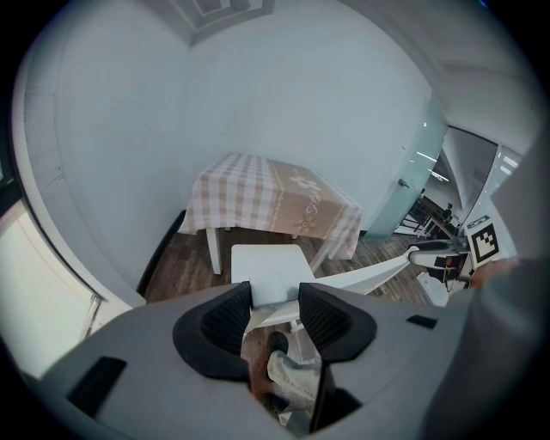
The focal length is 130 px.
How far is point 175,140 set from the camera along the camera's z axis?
0.771 meters

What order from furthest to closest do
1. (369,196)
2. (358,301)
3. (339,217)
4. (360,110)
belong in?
(369,196), (360,110), (339,217), (358,301)

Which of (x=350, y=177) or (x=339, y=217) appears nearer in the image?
(x=339, y=217)

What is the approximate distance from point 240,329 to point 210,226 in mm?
545

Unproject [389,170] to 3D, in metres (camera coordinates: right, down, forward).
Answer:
(1.421, -0.619, 1.272)

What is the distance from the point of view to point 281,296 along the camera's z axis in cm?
9.4

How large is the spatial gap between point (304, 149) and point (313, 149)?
0.082 metres

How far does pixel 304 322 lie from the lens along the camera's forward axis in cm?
8.8

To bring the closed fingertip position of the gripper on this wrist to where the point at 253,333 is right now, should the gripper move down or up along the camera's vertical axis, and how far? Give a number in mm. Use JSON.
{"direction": "down", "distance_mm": 645}

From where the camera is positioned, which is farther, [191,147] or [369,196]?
[369,196]

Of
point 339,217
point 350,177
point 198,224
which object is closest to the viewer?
point 198,224

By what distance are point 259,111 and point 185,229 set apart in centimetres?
95.7

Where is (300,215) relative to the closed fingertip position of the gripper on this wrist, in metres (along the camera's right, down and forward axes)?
(0.100, -0.073, 0.483)

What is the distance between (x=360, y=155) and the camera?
44.24 inches

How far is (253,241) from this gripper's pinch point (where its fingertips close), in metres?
1.186

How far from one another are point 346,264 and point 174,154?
196.6 centimetres

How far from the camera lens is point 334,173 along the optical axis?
1203mm

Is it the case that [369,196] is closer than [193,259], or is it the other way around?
[193,259]

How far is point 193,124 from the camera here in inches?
30.35

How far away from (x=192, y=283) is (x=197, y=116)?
1.247 meters

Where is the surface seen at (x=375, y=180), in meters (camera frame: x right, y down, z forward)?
(1.212, -0.485, 1.327)

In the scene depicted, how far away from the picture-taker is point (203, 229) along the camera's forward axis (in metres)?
1.190

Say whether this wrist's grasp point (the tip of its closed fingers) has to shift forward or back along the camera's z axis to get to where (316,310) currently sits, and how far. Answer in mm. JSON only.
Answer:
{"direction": "back", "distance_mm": 36}

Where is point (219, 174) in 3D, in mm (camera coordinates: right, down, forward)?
(-229, -179, 478)

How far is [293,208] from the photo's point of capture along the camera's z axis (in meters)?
0.565

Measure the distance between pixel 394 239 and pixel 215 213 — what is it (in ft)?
10.526

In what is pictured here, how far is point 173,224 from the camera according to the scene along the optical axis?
1012 mm
